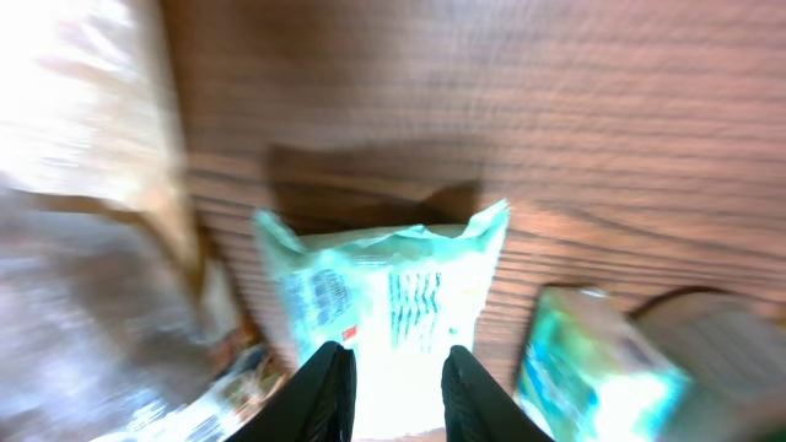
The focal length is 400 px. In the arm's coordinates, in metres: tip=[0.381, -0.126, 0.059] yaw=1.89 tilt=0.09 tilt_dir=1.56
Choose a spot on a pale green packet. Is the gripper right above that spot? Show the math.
Pale green packet: at (383, 287)
Where the gripper would land: (382, 280)
Offset right in the picture ≈ 0.001 m
Offset up in the picture ≈ -0.003 m
Picture right, in the arm's axes = (cos(yaw), sin(yaw)) = (cos(1.89), sin(1.89)) = (-0.314, 0.949)
Picture up, in the arm's axes = (-sin(yaw), cos(yaw)) = (-0.949, -0.314)
Move = offset right * picture right + offset up * picture up = 0.001 * (-0.314, 0.949) + (-0.003) * (-0.949, -0.314) = (0.003, 0.002) m
New position = tip + move = (0.381, -0.126) + (0.003, 0.002) = (0.384, -0.124) m
Distance to move = sqrt(0.003^2 + 0.002^2) = 0.004 m
Lined up (within 0.02 m)? 0.004 < 0.02, so yes
